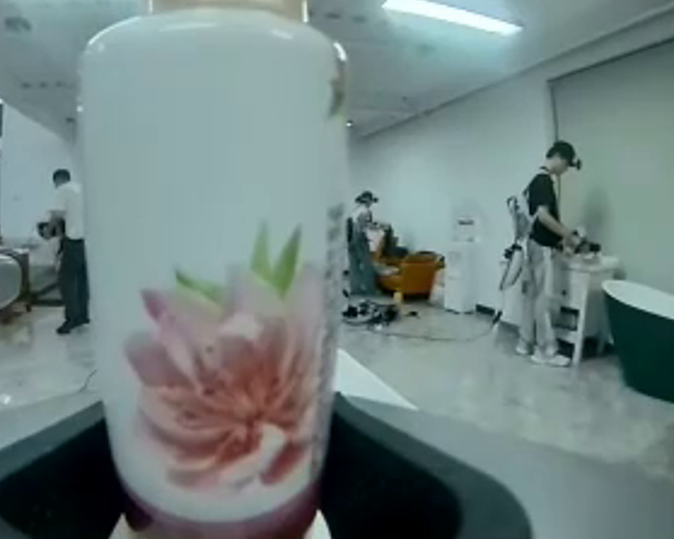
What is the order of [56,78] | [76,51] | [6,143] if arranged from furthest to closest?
[6,143]
[56,78]
[76,51]

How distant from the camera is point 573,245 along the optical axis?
2.903 meters

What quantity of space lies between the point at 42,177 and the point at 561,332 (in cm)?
758.0

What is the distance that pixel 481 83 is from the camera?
4108 mm

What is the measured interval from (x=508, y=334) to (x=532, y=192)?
1.565m

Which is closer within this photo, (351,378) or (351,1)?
(351,378)

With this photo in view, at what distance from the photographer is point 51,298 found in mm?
3906

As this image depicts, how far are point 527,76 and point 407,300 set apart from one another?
3076mm

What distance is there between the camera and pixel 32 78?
2.976 m

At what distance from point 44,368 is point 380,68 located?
459.4cm

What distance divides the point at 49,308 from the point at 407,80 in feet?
18.072

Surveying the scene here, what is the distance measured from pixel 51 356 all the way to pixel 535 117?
5.223 m

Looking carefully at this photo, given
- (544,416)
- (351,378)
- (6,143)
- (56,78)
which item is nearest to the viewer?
(351,378)

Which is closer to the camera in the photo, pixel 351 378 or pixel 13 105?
pixel 351 378

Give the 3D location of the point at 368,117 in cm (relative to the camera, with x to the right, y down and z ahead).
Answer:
(57.7, -239.8, 563.8)

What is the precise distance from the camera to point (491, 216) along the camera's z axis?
4.353 m

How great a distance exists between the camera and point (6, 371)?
206.5cm

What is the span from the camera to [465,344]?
358.3 centimetres

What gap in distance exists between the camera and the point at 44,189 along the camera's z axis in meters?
4.955

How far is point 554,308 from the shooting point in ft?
10.177

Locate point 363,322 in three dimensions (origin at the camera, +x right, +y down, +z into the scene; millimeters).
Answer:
(295, 578, 4100)

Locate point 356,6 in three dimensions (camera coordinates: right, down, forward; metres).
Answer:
(0.270, -2.150, 2.629)
